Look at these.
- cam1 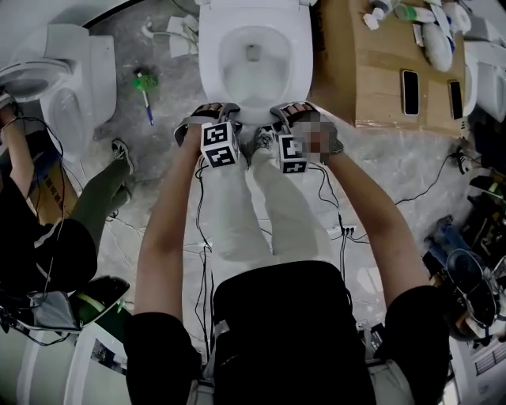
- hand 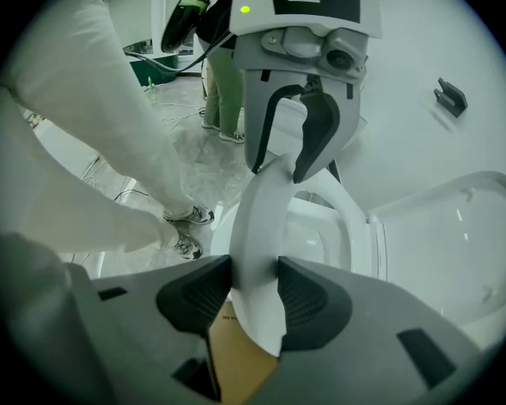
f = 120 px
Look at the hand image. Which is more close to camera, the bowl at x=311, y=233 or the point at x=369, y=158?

the bowl at x=311, y=233

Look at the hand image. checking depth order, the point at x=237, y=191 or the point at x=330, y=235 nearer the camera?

the point at x=330, y=235

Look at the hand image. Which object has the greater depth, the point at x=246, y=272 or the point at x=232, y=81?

the point at x=232, y=81

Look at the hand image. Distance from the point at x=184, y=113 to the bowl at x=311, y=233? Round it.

60 inches

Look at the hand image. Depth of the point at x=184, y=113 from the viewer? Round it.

42 inches

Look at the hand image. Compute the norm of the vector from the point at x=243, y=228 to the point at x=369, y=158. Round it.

42 inches

